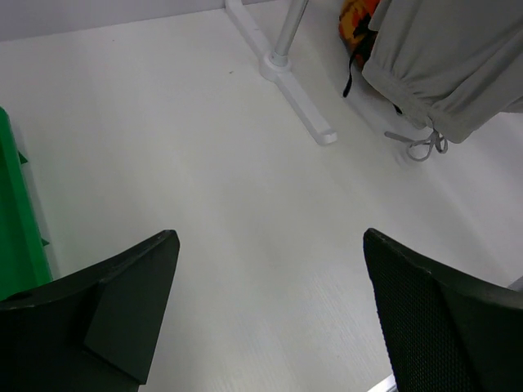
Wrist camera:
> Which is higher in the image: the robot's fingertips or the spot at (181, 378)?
the robot's fingertips
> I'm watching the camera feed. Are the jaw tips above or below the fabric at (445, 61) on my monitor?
below
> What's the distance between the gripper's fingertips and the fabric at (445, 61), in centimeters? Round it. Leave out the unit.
42
